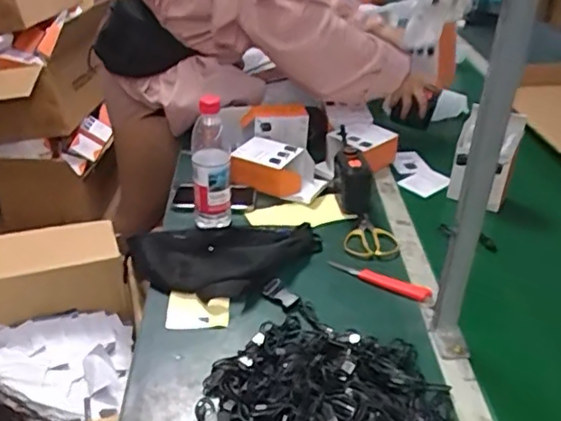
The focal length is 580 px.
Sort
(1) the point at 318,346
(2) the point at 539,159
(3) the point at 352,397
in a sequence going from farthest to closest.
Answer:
(2) the point at 539,159 → (1) the point at 318,346 → (3) the point at 352,397

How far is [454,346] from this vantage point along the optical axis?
77.2cm

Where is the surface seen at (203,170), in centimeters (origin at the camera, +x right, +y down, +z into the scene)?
(-12.2, -6.4, 92.6)

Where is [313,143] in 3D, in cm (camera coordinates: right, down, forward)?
(6.9, -14.2, 123.7)

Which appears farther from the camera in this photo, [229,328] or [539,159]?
[539,159]

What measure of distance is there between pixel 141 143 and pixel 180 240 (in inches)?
19.38

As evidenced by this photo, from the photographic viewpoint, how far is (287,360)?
0.665 metres

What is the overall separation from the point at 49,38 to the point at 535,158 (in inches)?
66.04

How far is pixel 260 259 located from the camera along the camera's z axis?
2.852ft

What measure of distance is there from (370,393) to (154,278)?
1.257 ft

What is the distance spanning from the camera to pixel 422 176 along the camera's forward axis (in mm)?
1181

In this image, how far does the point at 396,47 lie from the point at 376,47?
0.296 ft

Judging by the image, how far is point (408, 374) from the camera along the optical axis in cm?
70.9

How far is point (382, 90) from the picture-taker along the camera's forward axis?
1.237 metres

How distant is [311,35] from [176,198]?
15.76 inches

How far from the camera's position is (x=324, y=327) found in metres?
0.782

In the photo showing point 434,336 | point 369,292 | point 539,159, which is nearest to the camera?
point 434,336

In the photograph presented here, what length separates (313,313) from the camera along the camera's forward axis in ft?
2.696

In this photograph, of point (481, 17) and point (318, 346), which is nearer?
point (318, 346)

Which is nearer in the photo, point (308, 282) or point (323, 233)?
point (308, 282)

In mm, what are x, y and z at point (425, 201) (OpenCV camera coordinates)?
(274, -16, 1109)

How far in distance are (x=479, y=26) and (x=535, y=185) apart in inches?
47.96

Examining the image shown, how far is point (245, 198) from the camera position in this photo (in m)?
1.089
